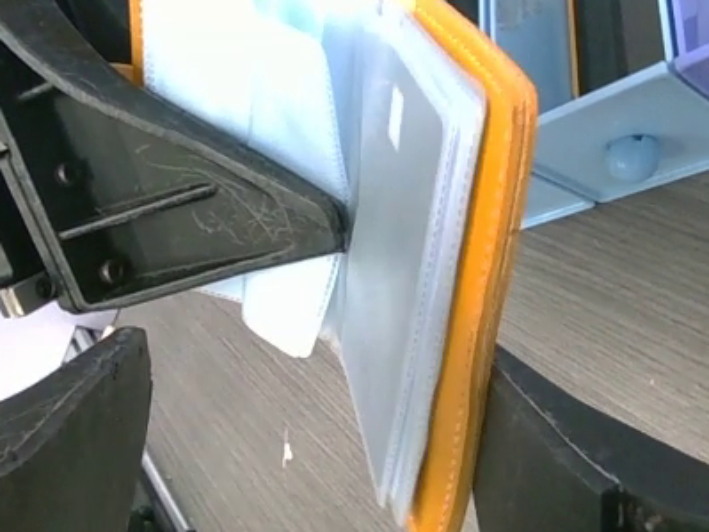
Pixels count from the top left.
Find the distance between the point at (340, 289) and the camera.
Approx. 193mm.
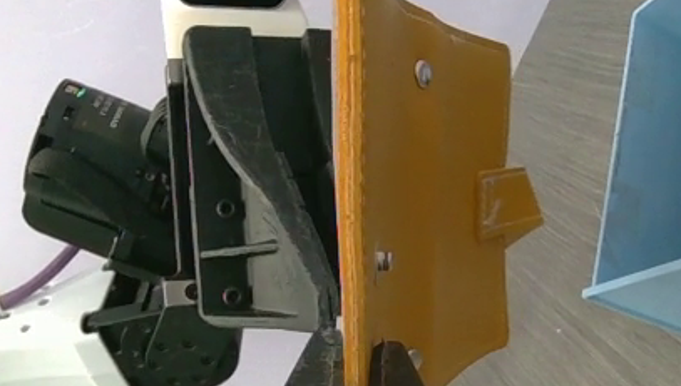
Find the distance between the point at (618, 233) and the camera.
Approx. 337mm.
